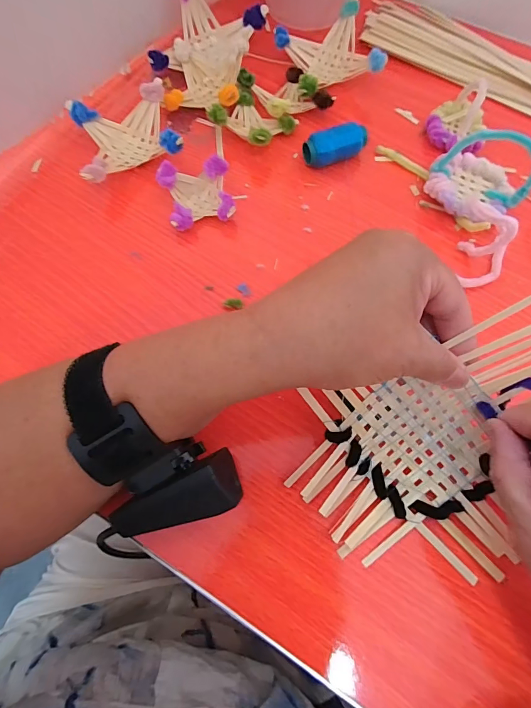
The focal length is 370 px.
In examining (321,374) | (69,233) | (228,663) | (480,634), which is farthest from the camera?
(69,233)

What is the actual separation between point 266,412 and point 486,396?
5.35 inches

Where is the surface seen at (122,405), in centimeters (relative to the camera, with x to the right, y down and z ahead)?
(-6.7, 2.4, 17.2)

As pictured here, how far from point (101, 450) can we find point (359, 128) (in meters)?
0.320

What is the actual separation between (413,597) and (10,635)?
1.180 feet

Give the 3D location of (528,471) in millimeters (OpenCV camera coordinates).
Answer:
(129, 58, 181)

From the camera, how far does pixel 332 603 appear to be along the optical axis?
21.8 centimetres

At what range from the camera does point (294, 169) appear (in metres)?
0.332

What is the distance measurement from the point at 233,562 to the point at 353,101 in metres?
0.408

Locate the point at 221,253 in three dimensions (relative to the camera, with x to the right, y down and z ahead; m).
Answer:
(-0.036, -0.083, 0.303)

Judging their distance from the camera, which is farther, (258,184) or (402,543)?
(258,184)

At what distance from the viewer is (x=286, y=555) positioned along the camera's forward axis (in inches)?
8.95

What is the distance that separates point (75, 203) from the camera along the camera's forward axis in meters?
0.326

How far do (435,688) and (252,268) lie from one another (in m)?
0.290

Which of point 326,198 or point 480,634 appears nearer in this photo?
point 480,634

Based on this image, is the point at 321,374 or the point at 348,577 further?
the point at 348,577

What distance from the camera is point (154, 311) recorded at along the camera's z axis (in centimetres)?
28.5

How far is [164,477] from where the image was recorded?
0.632 ft

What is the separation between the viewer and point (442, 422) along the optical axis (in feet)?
0.740

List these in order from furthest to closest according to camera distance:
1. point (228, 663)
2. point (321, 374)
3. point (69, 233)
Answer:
point (69, 233) → point (228, 663) → point (321, 374)

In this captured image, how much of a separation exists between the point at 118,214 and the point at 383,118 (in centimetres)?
26.6

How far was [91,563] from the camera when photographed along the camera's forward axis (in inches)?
15.55

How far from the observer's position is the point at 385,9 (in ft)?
1.309
